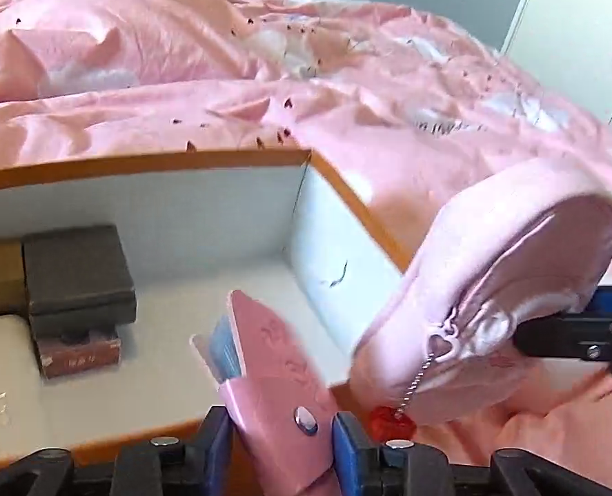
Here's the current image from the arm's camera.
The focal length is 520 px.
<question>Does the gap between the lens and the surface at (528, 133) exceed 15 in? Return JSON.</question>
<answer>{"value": true}</answer>
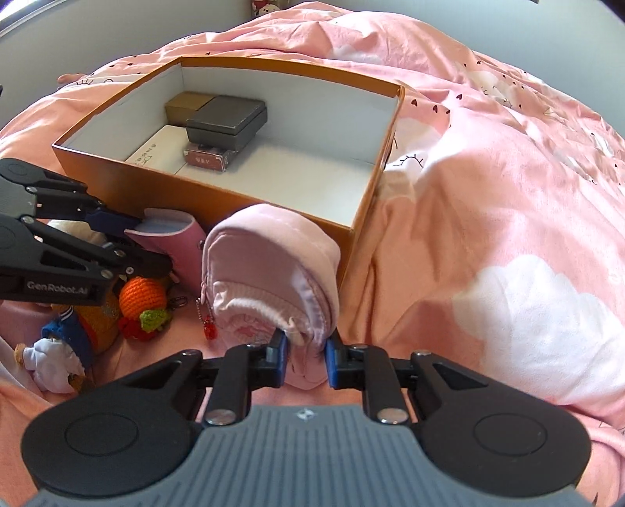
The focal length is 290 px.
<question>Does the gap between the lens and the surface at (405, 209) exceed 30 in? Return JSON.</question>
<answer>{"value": false}</answer>
